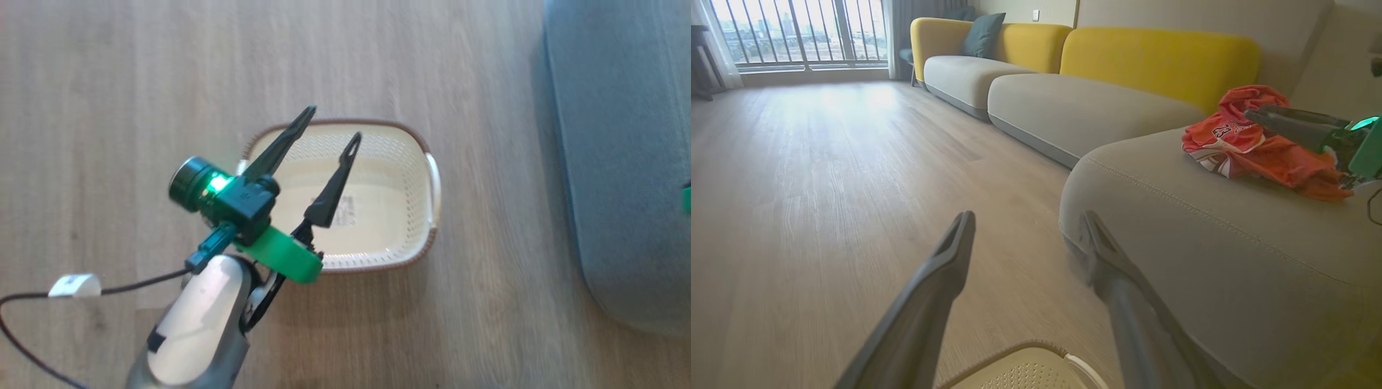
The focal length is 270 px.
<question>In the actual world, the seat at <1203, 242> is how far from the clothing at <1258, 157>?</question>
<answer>Just about 19.2 cm.</answer>
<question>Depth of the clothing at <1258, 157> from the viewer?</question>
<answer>I'd say 45.8 cm.</answer>
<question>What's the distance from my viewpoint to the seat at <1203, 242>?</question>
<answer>Depth: 42.6 cm.</answer>
